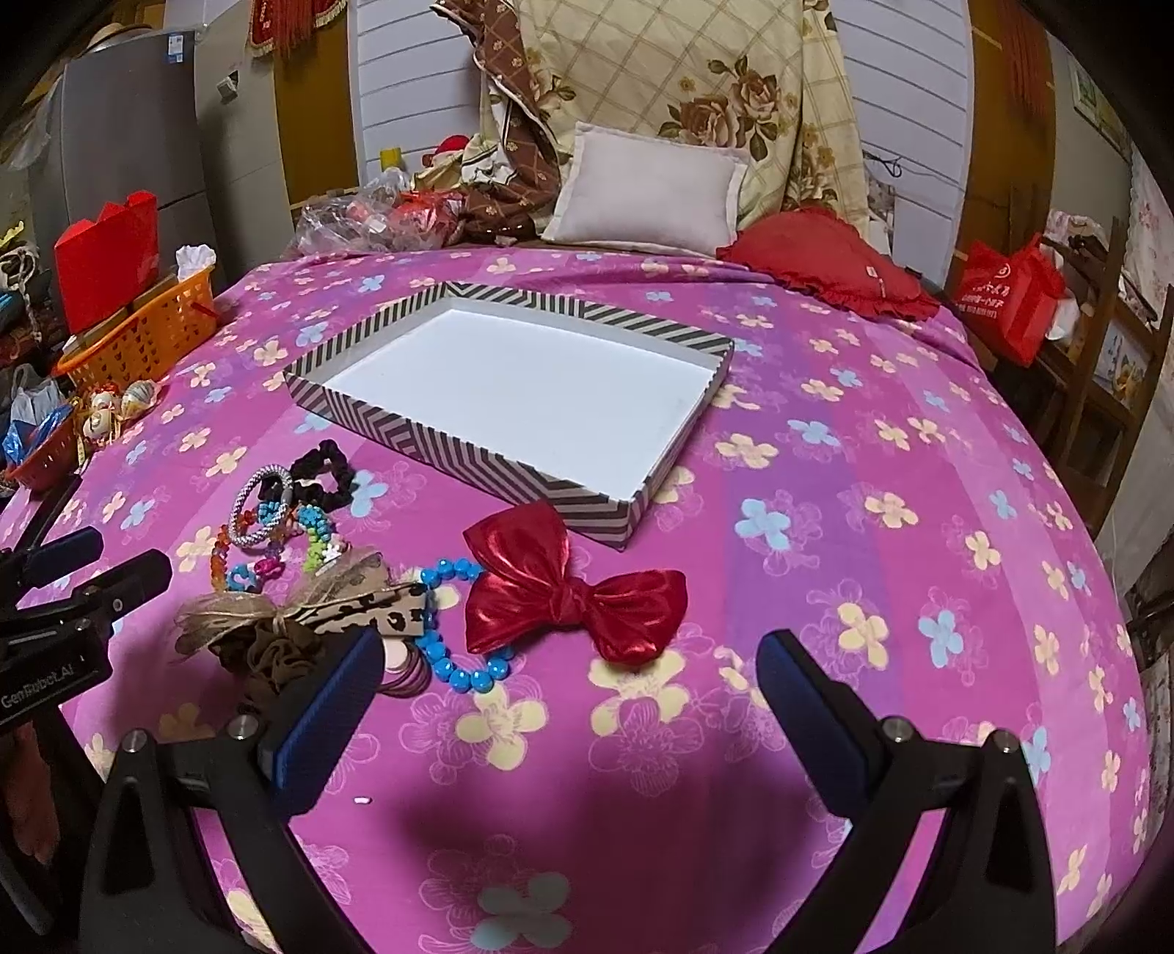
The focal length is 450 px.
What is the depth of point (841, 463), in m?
0.29
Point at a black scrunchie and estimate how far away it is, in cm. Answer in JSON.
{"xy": [323, 470], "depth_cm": 28.1}
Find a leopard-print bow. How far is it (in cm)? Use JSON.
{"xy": [345, 605], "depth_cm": 18.1}
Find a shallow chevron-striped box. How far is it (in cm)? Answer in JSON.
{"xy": [469, 459], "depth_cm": 25.0}
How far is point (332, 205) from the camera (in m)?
0.78
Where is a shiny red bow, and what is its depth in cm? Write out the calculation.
Pixel: (565, 594)
Edge pixels: (479, 575), (688, 595)
Apparent size = √((688 - 479)² + (595 - 575)²) = 210 px
True size ≈ 9.8 cm
Distance = focal length × true size / apparent size = 450 × 9.8 / 210 = 21.0 cm
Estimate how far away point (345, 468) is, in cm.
26.8
